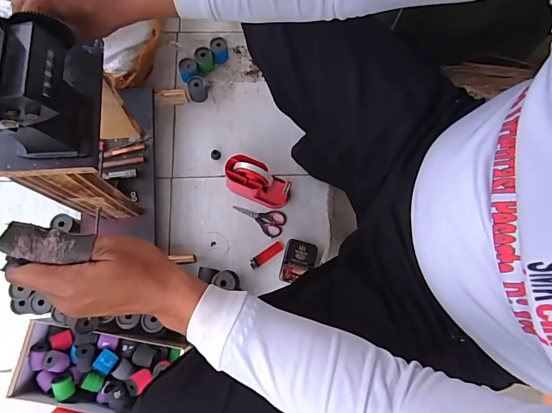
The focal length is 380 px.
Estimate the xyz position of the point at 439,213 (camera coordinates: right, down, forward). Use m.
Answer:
(0.175, 0.006, 0.415)

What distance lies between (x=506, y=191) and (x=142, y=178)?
0.673m

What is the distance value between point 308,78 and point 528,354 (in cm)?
43.9

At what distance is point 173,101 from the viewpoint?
0.894m

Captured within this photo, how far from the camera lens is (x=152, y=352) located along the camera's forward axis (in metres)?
0.710

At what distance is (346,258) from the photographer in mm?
566

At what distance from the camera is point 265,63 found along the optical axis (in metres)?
0.608

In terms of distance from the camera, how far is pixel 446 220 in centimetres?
40.9

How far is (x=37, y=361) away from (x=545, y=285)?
31.06 inches

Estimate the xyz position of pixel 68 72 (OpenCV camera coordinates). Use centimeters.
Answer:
(-27.7, -18.0, 48.2)

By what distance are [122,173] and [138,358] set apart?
36.5 cm

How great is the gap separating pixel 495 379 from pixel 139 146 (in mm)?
737

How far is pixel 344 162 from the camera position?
62.0cm

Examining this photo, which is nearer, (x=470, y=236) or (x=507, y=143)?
(x=507, y=143)

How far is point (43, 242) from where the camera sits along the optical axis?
31.5 cm

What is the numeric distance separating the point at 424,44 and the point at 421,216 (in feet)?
0.840

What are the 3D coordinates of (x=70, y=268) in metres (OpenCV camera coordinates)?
(-0.177, 0.053, 0.321)

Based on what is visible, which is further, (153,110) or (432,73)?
(153,110)

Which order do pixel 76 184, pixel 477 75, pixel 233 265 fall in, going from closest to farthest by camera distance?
pixel 76 184, pixel 233 265, pixel 477 75

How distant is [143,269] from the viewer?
1.150 ft

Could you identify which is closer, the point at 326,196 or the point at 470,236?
the point at 470,236

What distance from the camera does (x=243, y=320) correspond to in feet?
1.202

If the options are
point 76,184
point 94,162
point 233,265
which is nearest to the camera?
point 94,162
